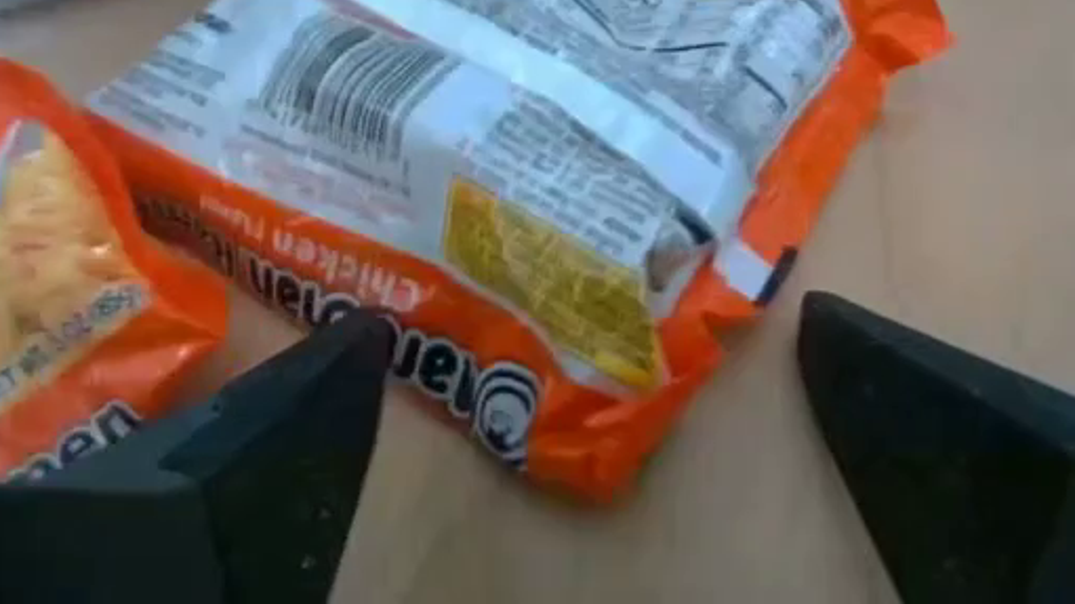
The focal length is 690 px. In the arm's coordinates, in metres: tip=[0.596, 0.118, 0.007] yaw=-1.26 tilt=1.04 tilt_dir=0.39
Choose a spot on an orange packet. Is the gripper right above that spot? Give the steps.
Orange packet: pixel (505, 163)
Going straight down, the gripper lands at: (593, 338)
Gap right in the image ≈ -0.011 m
Gap up in the image ≈ 0.015 m
Image right, in the arm's axes = (cos(yaw), sin(yaw)) = (cos(-1.26), sin(-1.26)) = (0.306, -0.952)
Image up, in the arm's axes = (-sin(yaw), cos(yaw)) = (0.952, 0.306)
Move = gap right · image right + gap up · image up = -0.011 · (0.306, -0.952) + 0.015 · (0.952, 0.306) = (0.011, 0.015) m
New position = tip + move = (0.596, 0.118) + (0.011, 0.015) = (0.607, 0.133) m
Length of the move = √(0.011² + 0.015²) = 0.019 m
Lined up (within 0.02 m)? 0.019 < 0.02, so yes
